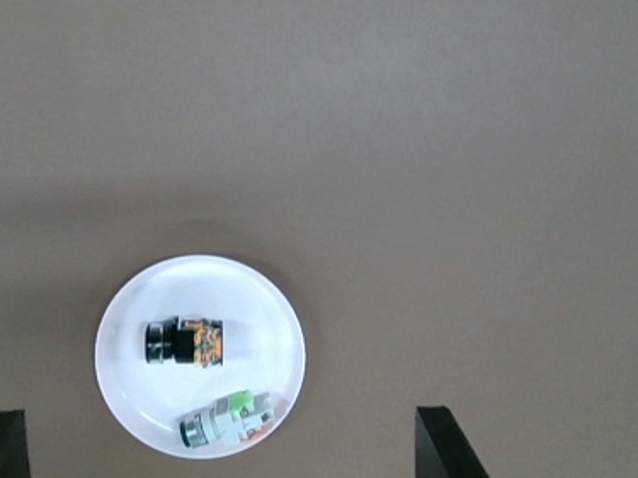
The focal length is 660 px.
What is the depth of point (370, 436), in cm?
60.1
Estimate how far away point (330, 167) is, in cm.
57.6
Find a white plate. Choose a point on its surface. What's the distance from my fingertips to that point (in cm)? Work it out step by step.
Where the fingertips would meet: at (220, 420), depth ≈ 16.4 cm
White plate: at (148, 395), depth ≈ 58.5 cm
Ahead = object depth - fingertip depth = 58.5 - 16.4 = 42.1 cm
Right of the fingertips ≈ -9.2 cm
Down from the fingertips ≈ 13.1 cm
Distance = √(ahead² + right² + down²) = √(42.1² + (-9.2)² + 13.1²) = 45.0 cm
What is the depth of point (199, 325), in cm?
56.2
